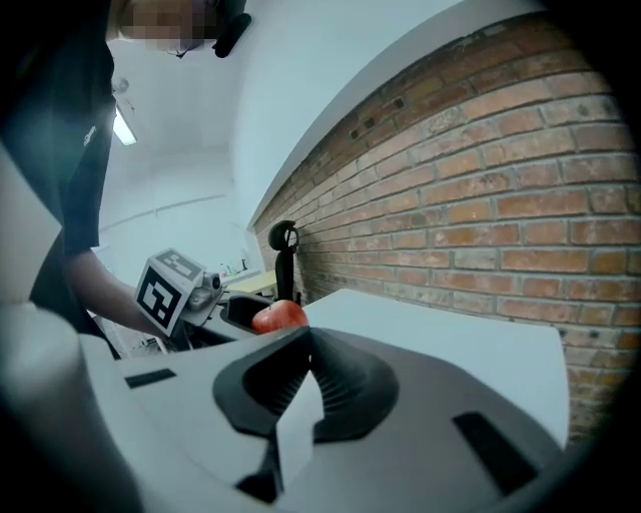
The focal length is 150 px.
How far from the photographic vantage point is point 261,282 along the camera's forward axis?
1.340 m

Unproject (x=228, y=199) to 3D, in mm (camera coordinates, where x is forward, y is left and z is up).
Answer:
(2156, 1438, 896)

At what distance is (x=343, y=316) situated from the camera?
1.634 ft

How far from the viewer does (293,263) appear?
1.196m

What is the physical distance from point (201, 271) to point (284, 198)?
3.177 feet

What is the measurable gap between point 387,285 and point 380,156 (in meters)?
0.432

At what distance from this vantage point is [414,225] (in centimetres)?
38.4

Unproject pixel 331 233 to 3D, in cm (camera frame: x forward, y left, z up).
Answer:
(71.1, -6.1, 10.2)

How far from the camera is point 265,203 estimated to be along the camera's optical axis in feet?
4.083

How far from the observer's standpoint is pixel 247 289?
4.013 ft

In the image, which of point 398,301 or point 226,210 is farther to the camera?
point 226,210

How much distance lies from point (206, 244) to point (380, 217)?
242.4 cm

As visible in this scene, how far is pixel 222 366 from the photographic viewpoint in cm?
5.2

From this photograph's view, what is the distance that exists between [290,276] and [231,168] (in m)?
2.450

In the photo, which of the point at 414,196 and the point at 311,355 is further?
the point at 414,196

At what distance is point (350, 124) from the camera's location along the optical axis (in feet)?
1.436

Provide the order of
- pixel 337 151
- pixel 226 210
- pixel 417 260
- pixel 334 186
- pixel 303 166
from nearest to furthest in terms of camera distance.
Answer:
1. pixel 417 260
2. pixel 337 151
3. pixel 334 186
4. pixel 303 166
5. pixel 226 210

